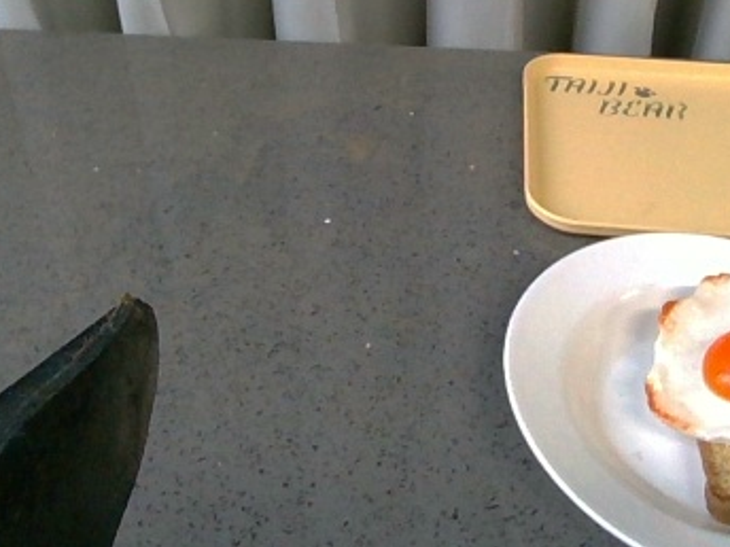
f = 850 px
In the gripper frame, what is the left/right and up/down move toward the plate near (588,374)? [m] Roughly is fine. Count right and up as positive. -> [+0.07, -0.23]
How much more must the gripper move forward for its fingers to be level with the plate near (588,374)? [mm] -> 220
